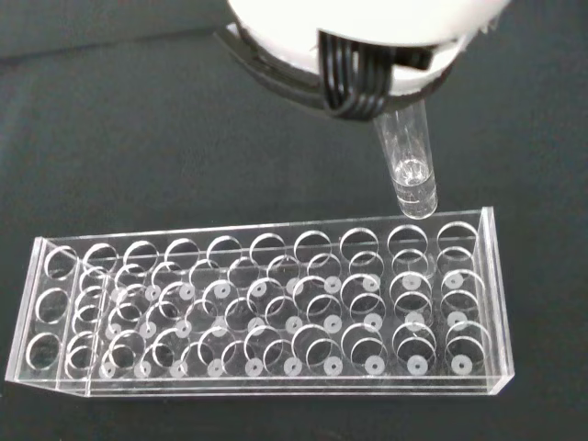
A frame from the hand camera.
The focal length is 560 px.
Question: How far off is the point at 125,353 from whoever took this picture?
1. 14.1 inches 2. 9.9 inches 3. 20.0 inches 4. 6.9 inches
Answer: 1

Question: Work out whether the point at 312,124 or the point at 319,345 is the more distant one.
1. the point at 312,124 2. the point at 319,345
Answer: 1

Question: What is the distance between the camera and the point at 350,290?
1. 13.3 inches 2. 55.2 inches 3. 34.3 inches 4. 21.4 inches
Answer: 1

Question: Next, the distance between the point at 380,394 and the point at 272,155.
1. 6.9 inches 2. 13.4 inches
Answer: 1

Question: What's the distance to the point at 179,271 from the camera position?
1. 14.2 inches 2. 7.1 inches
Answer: 1

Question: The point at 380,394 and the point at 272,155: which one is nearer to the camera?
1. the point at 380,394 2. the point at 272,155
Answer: 1

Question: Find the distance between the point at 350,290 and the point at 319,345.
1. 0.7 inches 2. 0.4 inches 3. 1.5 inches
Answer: 3

